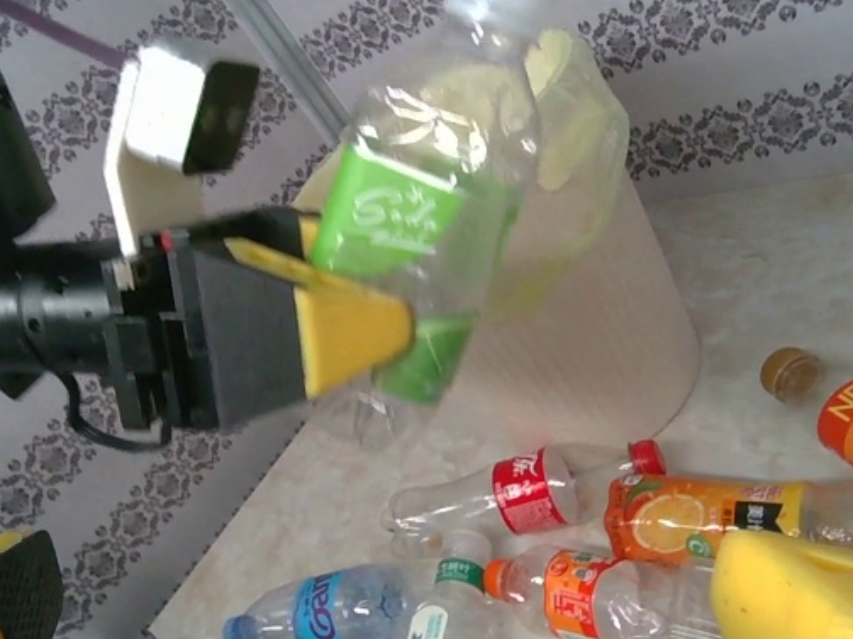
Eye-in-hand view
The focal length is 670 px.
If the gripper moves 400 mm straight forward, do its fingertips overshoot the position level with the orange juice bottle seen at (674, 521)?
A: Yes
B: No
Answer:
A
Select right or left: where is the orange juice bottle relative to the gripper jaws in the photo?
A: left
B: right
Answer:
B
